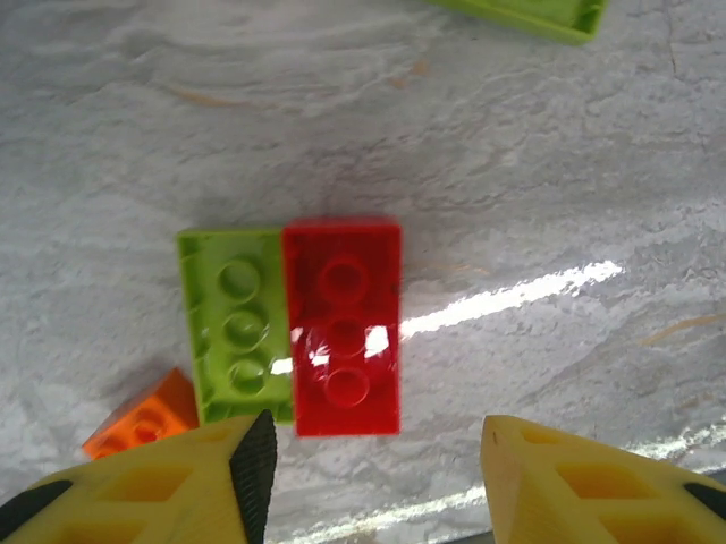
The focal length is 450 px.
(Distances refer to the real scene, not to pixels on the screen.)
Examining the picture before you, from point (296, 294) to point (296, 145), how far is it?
4.5 centimetres

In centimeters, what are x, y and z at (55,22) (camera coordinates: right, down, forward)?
(-8.7, -7.0, 12.2)

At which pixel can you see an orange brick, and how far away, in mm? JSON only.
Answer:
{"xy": [143, 422], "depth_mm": 133}

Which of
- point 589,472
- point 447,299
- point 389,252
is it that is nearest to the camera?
point 589,472

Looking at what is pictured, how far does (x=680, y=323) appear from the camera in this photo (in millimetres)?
151

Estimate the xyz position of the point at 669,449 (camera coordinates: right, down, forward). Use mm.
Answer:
(113, 67, 165)

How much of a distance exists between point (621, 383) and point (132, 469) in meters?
0.155

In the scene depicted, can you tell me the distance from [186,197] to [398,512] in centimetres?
13.8

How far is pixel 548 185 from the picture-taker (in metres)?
0.137

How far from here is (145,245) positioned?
14.0 centimetres

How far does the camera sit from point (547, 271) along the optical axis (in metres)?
0.145

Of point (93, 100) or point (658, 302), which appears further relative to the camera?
point (658, 302)

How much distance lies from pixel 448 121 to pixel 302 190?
0.159 feet

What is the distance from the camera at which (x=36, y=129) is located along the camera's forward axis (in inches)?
5.11

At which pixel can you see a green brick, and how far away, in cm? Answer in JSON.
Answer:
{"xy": [236, 330], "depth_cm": 13.8}

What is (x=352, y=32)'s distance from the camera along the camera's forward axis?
0.409 feet

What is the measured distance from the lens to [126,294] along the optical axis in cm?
14.4

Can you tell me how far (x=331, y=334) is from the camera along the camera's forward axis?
127mm

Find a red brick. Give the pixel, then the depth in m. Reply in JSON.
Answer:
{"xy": [339, 330], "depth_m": 0.127}
